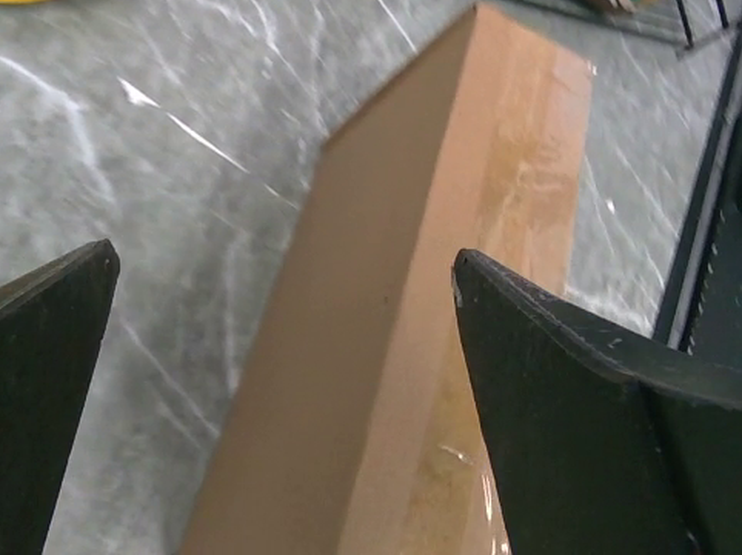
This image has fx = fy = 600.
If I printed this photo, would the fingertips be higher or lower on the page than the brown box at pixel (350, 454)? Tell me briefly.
In the photo, the fingertips appear higher than the brown box at pixel (350, 454).

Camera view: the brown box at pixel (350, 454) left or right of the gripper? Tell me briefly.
Relative to my fingers, the brown box at pixel (350, 454) is on my right.

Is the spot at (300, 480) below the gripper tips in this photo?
Yes.

